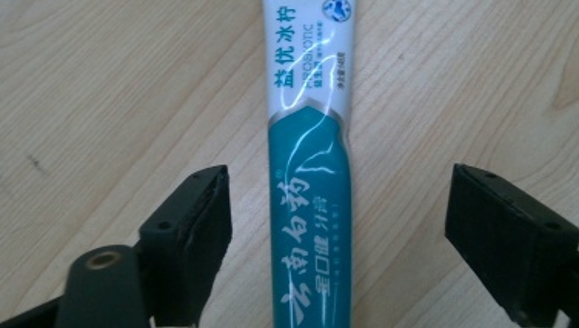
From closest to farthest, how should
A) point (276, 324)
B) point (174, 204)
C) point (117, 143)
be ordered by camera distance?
point (174, 204)
point (276, 324)
point (117, 143)

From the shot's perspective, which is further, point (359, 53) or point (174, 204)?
point (359, 53)

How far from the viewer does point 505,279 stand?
0.075 metres

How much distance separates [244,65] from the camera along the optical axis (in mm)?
166

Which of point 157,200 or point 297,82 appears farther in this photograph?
point 157,200

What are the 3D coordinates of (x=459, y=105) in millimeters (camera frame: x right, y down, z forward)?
(77, -26, 148)

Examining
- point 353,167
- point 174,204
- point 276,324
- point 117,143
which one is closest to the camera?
point 174,204

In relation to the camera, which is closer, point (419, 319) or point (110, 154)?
point (419, 319)

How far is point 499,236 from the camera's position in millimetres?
76

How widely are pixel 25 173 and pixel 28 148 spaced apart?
0.013 meters

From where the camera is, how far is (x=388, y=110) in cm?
15.3

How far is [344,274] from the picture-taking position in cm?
13.1

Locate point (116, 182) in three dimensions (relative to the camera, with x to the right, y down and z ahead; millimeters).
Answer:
(-87, 9, 172)

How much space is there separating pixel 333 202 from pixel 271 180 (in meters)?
0.027

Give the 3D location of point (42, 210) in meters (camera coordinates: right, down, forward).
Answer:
(-0.128, 0.024, 0.178)

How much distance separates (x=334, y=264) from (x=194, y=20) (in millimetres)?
137

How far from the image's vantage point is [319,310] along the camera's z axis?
0.410 feet

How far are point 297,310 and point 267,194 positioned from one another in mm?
55

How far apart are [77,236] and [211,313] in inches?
3.15

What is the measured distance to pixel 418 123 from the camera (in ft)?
0.493

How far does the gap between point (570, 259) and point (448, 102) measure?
0.098 m

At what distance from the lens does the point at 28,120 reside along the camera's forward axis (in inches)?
7.23

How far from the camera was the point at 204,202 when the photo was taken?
8.2cm
